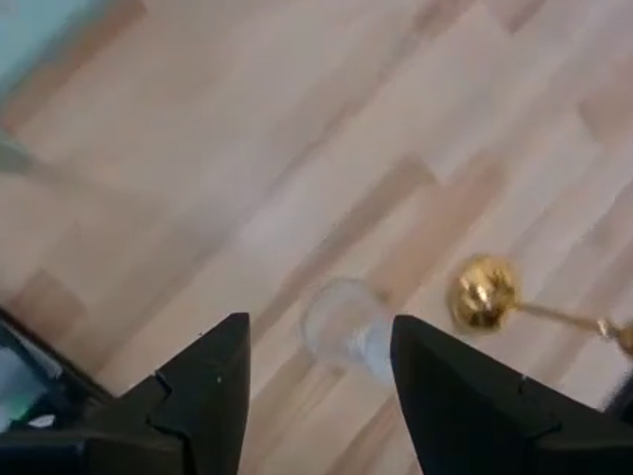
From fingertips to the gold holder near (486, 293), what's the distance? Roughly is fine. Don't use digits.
Thirty-three centimetres

